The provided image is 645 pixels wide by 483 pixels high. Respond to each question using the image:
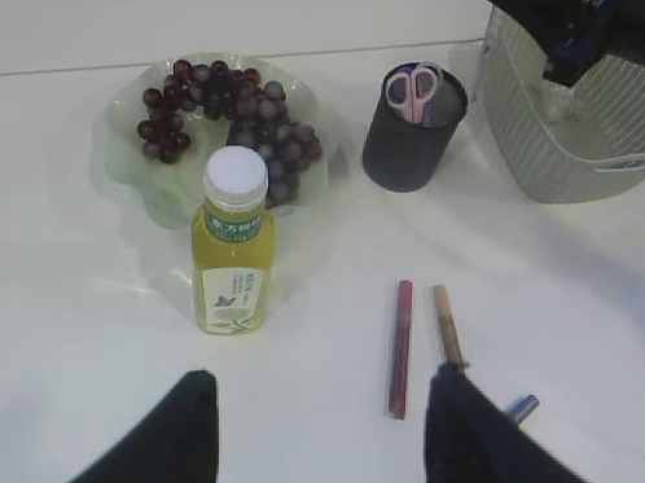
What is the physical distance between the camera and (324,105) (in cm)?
70.8

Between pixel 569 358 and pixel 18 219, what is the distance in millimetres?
521

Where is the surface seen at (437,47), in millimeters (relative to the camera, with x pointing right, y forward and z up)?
(139, 783, 237)

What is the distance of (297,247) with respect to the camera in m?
0.611

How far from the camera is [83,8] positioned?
0.728 m

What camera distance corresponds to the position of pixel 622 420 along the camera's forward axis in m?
0.570

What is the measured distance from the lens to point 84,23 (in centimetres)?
71.7

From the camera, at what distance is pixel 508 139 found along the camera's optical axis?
679mm

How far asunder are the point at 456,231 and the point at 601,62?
0.276 meters

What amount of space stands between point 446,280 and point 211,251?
0.266 m

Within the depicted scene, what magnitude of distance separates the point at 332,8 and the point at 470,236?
1.134 feet

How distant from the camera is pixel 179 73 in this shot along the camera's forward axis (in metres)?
0.614

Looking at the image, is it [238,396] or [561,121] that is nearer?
[238,396]

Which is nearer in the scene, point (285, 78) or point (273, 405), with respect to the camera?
point (273, 405)

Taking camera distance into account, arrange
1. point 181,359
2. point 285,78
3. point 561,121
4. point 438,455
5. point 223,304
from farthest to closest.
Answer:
point 561,121
point 285,78
point 181,359
point 223,304
point 438,455

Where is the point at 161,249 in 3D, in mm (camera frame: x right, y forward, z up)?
(-150, 589, -7)

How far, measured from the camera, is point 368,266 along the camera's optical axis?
0.612 m

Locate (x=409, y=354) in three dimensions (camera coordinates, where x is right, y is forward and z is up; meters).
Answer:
(0.078, 0.572, -0.101)

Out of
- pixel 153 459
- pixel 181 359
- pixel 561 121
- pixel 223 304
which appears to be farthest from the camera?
pixel 561 121

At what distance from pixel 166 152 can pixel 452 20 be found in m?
0.418

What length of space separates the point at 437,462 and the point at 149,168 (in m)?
0.548

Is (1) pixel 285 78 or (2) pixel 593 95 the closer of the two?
(1) pixel 285 78

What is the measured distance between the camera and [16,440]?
1.601 ft
